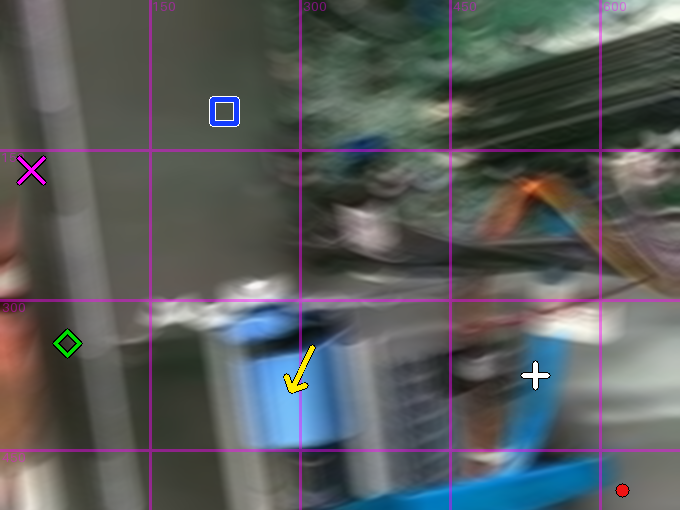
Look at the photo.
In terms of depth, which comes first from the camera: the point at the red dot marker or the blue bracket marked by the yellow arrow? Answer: The blue bracket marked by the yellow arrow
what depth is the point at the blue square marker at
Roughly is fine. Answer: 0.35 m
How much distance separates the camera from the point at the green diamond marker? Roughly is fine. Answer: 0.25 m
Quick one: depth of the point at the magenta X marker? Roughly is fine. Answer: 0.26 m
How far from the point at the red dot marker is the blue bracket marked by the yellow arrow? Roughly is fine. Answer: 0.18 m
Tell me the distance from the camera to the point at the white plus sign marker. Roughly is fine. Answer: 0.28 m
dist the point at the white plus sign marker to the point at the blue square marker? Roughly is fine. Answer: 0.17 m
